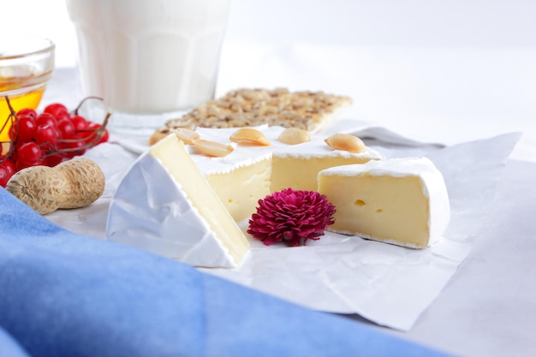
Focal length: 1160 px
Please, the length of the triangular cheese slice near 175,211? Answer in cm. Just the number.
5.1
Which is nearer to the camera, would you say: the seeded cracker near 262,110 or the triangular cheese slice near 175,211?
triangular cheese slice
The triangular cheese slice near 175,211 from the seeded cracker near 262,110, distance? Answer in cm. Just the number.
18.7
